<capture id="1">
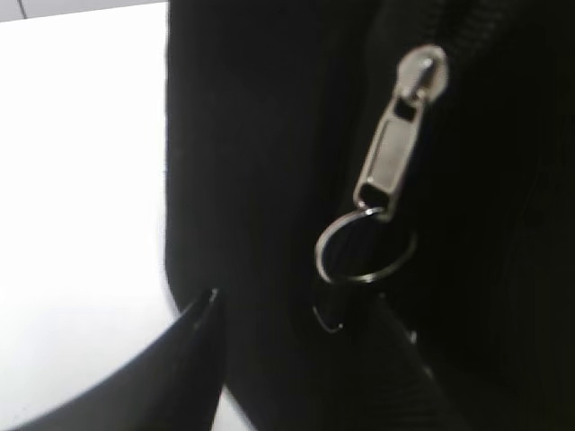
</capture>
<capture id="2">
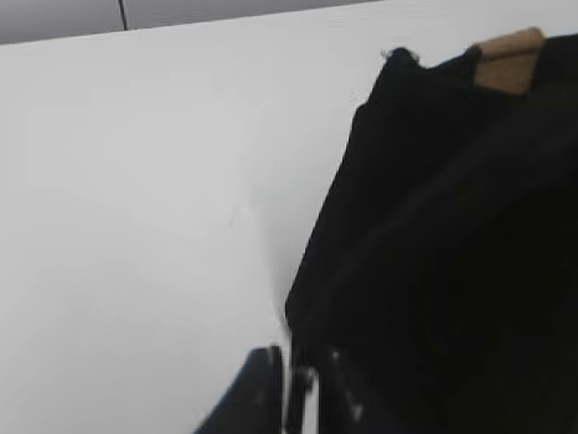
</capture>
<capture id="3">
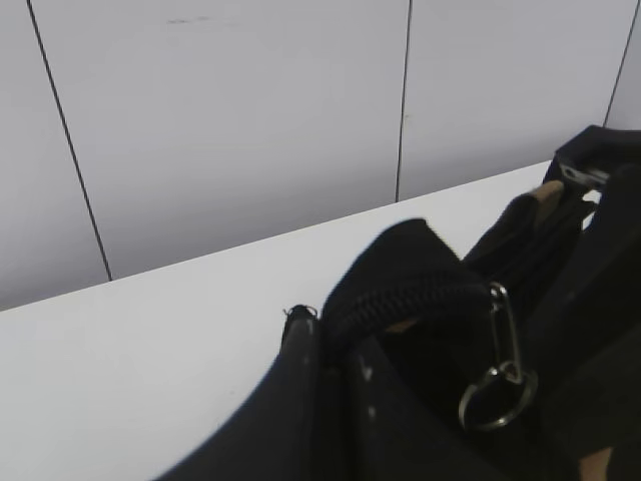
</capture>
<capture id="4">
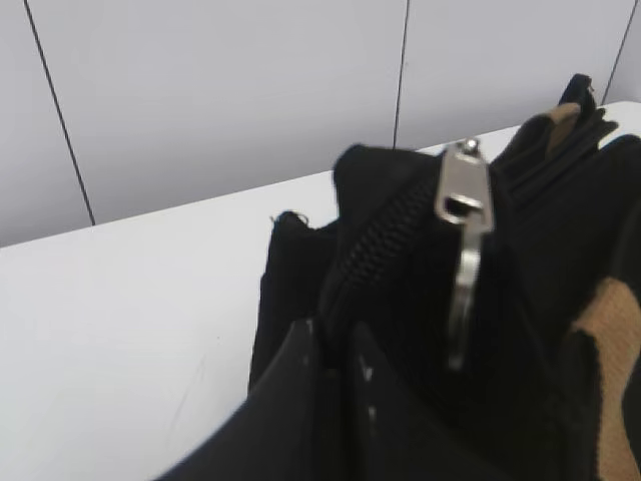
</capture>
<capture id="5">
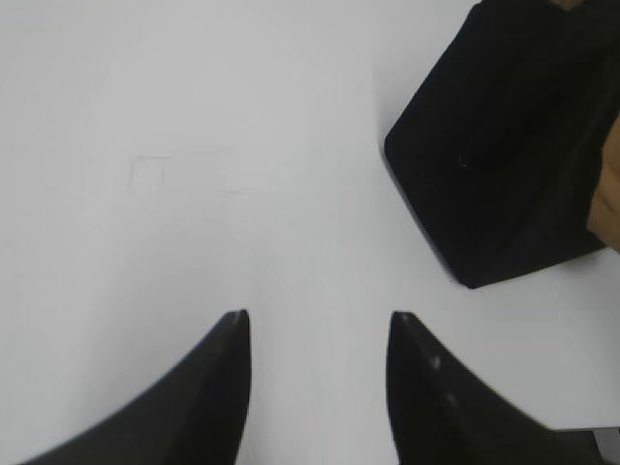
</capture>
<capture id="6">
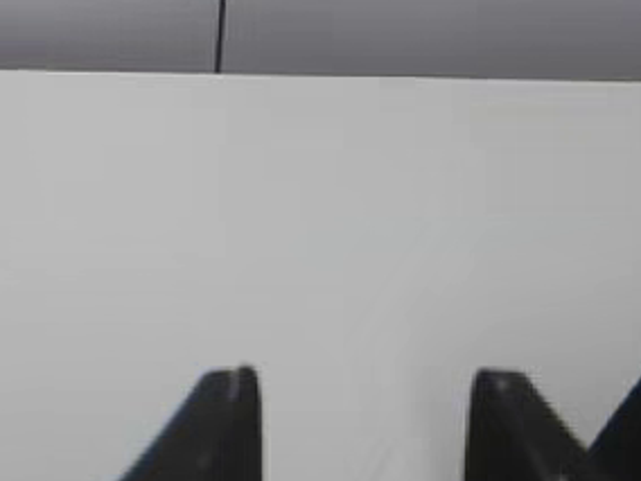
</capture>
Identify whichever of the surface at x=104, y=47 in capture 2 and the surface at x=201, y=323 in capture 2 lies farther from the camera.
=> the surface at x=104, y=47 in capture 2
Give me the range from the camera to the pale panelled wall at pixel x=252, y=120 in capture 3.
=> 21.8 inches
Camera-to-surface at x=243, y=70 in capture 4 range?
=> 20.8 inches
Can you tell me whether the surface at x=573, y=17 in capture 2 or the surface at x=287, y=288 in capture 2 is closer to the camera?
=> the surface at x=287, y=288 in capture 2
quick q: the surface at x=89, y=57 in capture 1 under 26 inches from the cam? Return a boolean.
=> true
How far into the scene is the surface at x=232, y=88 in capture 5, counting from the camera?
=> 18.6 inches
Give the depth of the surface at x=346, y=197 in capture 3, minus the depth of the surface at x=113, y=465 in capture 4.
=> 14.9 inches
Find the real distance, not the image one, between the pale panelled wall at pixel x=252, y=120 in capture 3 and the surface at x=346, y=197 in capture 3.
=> 6.8 inches
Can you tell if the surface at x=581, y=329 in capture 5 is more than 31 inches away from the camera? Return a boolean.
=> false
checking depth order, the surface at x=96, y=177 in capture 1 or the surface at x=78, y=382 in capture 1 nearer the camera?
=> the surface at x=78, y=382 in capture 1
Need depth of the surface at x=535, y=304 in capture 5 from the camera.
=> 14.8 inches
